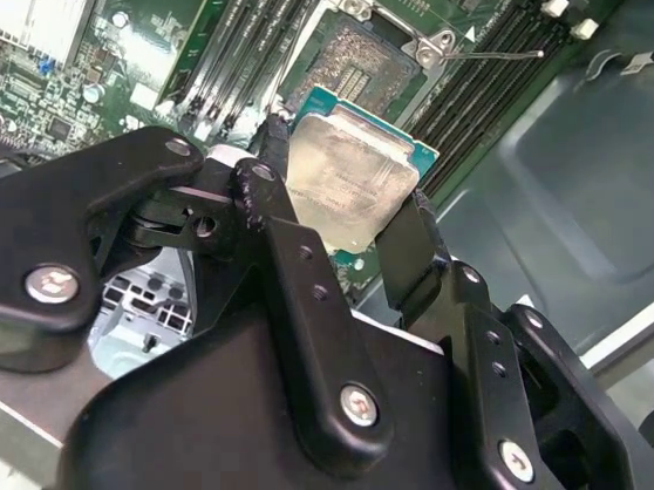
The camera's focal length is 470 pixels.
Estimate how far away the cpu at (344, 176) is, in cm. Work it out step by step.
Real size ≈ 4.1 cm
Opposite edges: (290, 144), (398, 208)
Apparent size = √((398 - 290)² + (208 - 144)²) = 126 px
Depth = focal length · real size / apparent size = 470 · 4.1 / 126 = 15.3 cm
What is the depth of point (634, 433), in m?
0.089
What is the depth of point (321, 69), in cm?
24.8
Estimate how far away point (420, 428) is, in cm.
7.2
